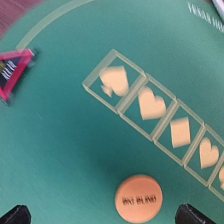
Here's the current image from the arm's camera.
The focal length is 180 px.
- Report fingertip-to-orange marker disc at (138, 198) range. Measure in metres. Use a full sentence.
- The straight-line distance between the gripper tips and the orange marker disc at (138, 198) is 0.087 meters.
- What distance along the pointing axis separates the jaws from the black-red triangle marker at (9, 69) in metres? Use a full sentence.
- Measured along the approach axis, the fingertips are short of the black-red triangle marker at (9, 69) by 0.117 meters.
- Need the left-right offset of the black-red triangle marker at (9, 69) wrt the fingertips. Measure in metres. Use a full sentence.
- The left/right displacement of the black-red triangle marker at (9, 69) relative to the tool tip is 0.101 meters left.
- Which direction along the image's vertical axis must the gripper shift to point at the black-red triangle marker at (9, 69)? Use a full sentence.
- As shown by the wrist cam, the gripper reaches the black-red triangle marker at (9, 69) in aim by moving up.
